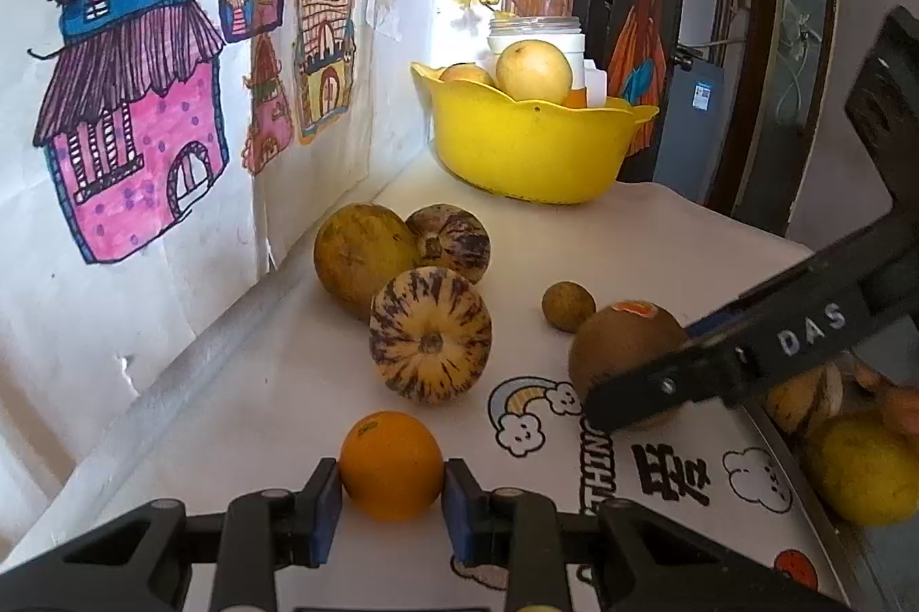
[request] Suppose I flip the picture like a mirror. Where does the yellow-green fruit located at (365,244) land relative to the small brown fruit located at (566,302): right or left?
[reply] right
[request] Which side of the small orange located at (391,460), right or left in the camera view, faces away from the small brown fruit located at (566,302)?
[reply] left
